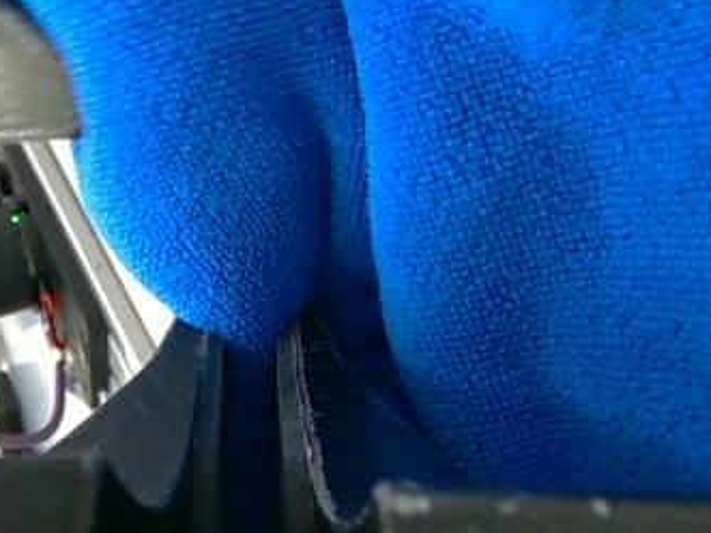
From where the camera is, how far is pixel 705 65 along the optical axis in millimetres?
86

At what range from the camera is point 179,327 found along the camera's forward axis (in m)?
0.119

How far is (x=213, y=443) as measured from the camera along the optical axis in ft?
0.301

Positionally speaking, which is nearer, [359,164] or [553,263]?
[553,263]

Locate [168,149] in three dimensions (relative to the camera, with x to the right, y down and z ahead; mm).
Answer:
(-26, -16, 114)

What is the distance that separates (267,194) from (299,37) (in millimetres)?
22

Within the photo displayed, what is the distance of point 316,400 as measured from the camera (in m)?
0.100

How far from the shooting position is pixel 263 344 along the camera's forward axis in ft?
0.398

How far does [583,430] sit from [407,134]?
0.135 feet

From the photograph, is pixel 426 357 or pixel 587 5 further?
pixel 426 357

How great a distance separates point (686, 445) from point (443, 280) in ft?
0.106

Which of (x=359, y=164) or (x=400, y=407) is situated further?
(x=359, y=164)

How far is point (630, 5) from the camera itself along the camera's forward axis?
3.46 inches

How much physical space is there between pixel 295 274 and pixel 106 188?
3.0 centimetres

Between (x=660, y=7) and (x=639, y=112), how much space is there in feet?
0.036

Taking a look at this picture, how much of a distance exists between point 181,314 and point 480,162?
0.162 ft

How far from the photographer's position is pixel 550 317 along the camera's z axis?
0.104 metres

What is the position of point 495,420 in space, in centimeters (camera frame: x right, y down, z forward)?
(1.7, 1.9, 11.0)

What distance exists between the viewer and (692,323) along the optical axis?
0.311 ft

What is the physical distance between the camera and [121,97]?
0.373ft

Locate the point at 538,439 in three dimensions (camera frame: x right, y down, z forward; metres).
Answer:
(0.022, 0.021, 0.109)
